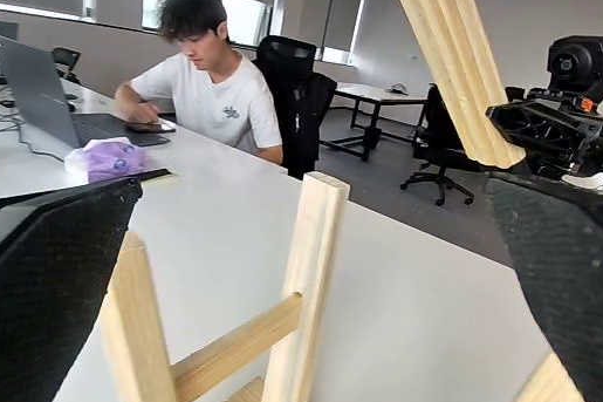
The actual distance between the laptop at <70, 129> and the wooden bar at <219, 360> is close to 0.762 m.
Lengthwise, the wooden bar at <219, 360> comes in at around 0.109 m.
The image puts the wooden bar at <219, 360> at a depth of 0.222 m.
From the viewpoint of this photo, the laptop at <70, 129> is 0.796 m away.
